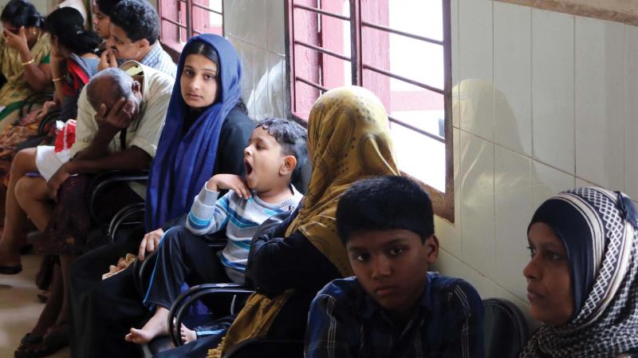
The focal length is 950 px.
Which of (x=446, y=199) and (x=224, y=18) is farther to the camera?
(x=224, y=18)

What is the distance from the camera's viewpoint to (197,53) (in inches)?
152

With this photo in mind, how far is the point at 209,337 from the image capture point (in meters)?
2.90

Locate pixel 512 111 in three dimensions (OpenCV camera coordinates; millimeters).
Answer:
(466, -162, 2295)

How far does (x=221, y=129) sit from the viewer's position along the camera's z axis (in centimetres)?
387

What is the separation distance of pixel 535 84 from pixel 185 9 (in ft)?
15.5

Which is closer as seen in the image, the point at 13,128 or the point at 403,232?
the point at 403,232

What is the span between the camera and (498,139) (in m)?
2.38

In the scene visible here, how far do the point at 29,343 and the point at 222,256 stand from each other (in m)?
1.66

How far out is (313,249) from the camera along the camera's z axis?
2.59 meters

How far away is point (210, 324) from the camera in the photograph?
321cm

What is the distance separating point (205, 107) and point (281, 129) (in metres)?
0.80

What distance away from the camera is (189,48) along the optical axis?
3885 millimetres

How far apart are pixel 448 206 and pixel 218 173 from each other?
1.40 m

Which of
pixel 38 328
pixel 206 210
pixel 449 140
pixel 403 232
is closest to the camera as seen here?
pixel 403 232

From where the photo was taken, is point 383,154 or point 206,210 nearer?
point 383,154

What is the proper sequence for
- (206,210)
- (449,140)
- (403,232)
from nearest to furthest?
(403,232)
(449,140)
(206,210)

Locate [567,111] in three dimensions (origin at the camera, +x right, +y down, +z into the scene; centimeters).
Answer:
(54, -15, 207)

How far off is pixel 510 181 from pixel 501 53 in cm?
31

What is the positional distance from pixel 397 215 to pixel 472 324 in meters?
0.29

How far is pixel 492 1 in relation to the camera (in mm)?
2359

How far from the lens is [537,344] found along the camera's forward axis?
188cm

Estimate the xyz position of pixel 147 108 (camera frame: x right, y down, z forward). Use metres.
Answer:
(-0.80, -0.33, 4.41)
